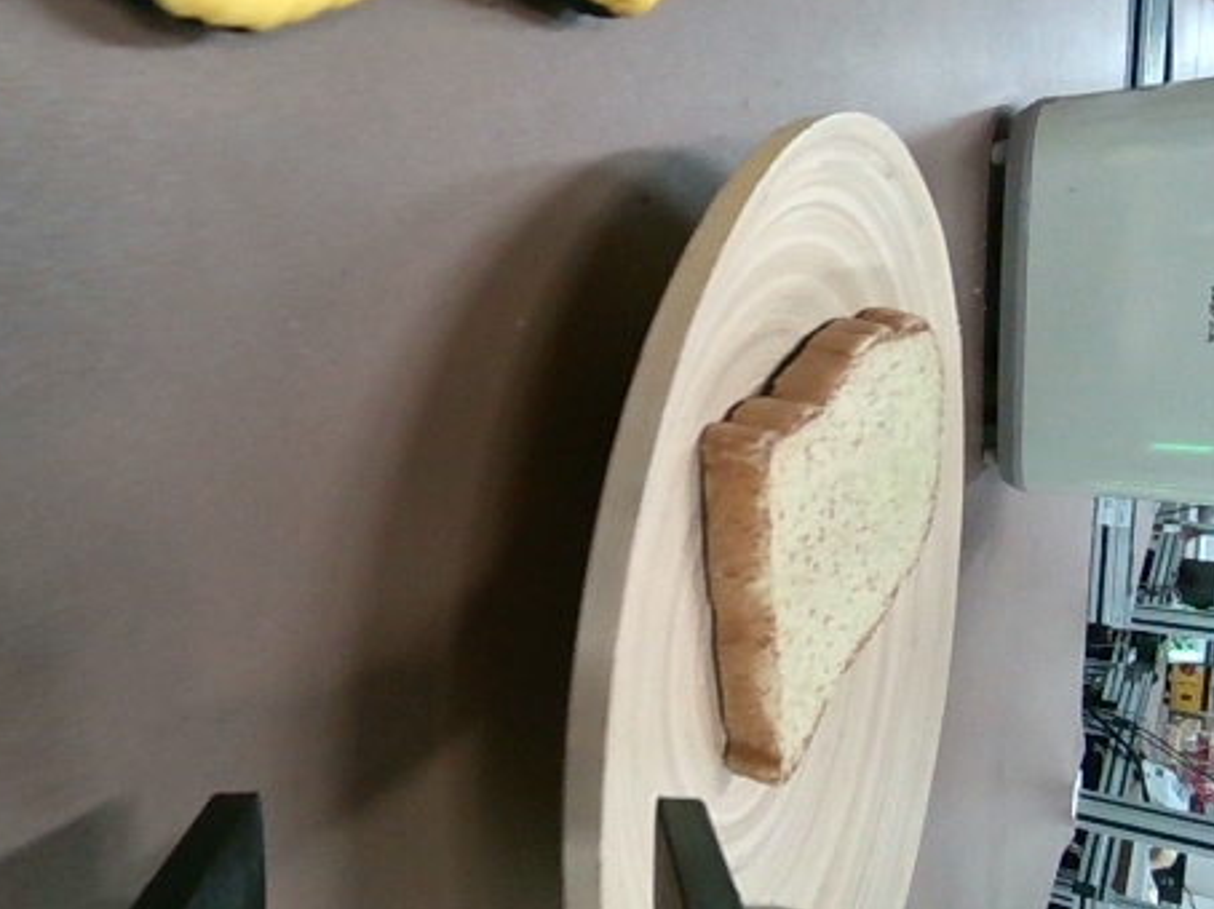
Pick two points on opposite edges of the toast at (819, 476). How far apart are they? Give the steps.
True span ≈ 11.5 cm
Endpoints: (819, 327), (819, 723)
Span in pixels = 723 - 327 = 396 px
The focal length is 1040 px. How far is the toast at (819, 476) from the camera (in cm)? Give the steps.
Depth = focal length · true span / span in pixels = 1040 · 11.5 / 396 = 30.2 cm
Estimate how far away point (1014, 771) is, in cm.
89.6
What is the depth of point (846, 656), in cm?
31.9
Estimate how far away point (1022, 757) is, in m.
0.94
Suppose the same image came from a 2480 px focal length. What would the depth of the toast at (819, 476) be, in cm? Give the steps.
Depth = focal length · true span / span in pixels = 2480 · 11.5 / 396 = 72.0 cm
